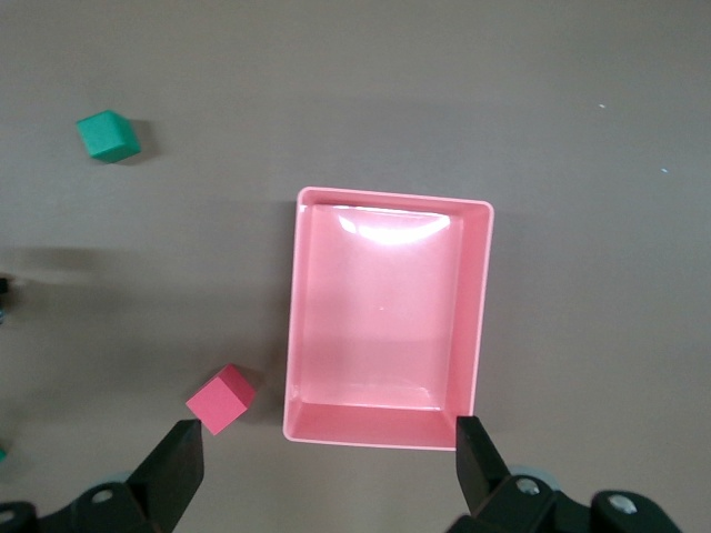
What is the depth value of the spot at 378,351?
About 63.7 centimeters.

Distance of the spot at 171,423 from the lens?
About 64.1 centimeters.

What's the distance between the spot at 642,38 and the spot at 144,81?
About 70.5 centimeters.

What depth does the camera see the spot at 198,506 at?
About 65.3 centimeters.

